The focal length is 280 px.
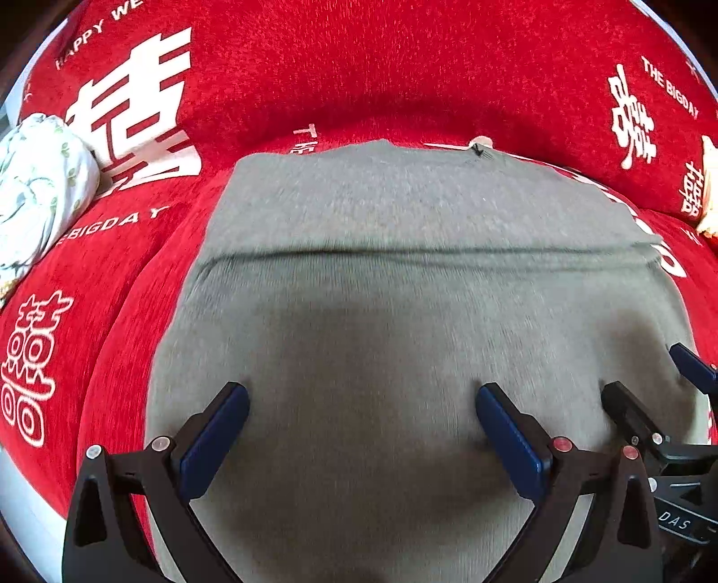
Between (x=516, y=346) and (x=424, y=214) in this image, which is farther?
(x=424, y=214)

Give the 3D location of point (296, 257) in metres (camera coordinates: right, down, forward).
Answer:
(-0.037, -0.028, 0.154)

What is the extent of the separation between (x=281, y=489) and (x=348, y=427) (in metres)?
0.04

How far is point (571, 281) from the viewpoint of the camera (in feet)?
0.47

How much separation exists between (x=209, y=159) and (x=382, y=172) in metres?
0.31

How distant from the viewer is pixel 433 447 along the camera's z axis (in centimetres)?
9.5

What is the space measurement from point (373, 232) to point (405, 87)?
0.811 feet

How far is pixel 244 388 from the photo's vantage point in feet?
0.34

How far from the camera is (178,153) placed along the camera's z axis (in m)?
0.33

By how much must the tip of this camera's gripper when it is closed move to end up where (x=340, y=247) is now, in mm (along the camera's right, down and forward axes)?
(-11, -66, 16)

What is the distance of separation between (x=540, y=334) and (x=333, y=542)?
0.14 metres

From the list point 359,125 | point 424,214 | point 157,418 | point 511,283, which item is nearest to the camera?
point 157,418

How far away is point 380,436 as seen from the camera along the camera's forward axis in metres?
0.10

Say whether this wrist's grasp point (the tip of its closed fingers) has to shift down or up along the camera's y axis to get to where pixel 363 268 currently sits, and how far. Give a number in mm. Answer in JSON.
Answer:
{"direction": "up", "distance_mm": 55}

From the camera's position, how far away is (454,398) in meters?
0.11

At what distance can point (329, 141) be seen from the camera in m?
0.33

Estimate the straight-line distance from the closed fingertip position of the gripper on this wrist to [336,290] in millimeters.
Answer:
45

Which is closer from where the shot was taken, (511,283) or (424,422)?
(424,422)

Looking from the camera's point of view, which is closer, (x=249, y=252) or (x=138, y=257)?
(x=249, y=252)

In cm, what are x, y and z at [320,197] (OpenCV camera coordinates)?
(-2.8, -7.5, 18.0)

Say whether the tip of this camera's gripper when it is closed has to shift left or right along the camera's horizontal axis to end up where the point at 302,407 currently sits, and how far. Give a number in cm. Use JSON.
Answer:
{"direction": "left", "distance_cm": 2.4}

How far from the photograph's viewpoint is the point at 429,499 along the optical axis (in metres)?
0.08

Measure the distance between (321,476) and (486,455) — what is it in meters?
0.07

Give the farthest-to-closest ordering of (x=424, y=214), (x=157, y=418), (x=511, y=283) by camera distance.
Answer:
1. (x=424, y=214)
2. (x=511, y=283)
3. (x=157, y=418)

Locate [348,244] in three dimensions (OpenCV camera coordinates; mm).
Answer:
(-7, -33, 146)

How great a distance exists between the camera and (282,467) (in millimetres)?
91

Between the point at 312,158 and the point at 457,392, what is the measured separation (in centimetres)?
23.7
